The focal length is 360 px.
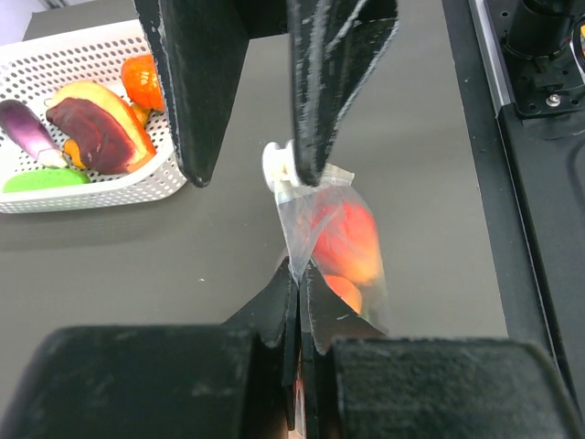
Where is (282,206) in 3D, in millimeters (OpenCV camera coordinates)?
(-5, -4, 114)

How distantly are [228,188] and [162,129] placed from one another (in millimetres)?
139

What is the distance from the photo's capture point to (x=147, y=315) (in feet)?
1.28

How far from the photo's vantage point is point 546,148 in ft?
1.21

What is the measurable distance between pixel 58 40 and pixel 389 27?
0.52 m

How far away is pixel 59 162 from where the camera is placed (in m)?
0.45

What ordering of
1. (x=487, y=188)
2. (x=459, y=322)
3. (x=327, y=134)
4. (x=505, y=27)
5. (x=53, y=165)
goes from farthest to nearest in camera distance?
(x=53, y=165) > (x=505, y=27) > (x=487, y=188) > (x=459, y=322) > (x=327, y=134)

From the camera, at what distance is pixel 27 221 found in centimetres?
47.3

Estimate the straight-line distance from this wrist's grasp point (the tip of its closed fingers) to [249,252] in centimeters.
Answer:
25.1

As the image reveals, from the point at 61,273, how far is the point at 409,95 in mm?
475

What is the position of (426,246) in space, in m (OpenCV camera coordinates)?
(0.130, 0.027, 0.359)

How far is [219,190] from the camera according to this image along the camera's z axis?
0.43m

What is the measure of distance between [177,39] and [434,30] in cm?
45.7

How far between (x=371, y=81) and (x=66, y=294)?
0.45m

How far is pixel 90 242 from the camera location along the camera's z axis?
1.443 ft

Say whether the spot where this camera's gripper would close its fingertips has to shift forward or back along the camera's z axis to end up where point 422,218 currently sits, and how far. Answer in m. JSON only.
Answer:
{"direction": "forward", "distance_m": 0.221}

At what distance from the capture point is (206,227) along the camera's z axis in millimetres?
416

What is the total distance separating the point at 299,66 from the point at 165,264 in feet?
1.18

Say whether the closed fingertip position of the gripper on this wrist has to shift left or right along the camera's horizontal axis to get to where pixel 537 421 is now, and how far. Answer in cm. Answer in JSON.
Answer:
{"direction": "right", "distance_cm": 1.9}

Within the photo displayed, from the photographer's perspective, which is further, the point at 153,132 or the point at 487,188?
the point at 153,132

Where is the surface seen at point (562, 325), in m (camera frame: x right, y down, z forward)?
(0.232, 0.092, 0.308)

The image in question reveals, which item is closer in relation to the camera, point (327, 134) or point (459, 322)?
point (327, 134)

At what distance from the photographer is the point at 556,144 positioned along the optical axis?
1.205ft

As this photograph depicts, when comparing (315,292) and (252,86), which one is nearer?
(315,292)

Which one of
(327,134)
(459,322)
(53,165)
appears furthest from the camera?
(53,165)

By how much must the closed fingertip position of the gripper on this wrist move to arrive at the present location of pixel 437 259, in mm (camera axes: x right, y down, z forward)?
(138, 20, 203)

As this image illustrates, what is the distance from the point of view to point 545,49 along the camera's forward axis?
0.38 metres
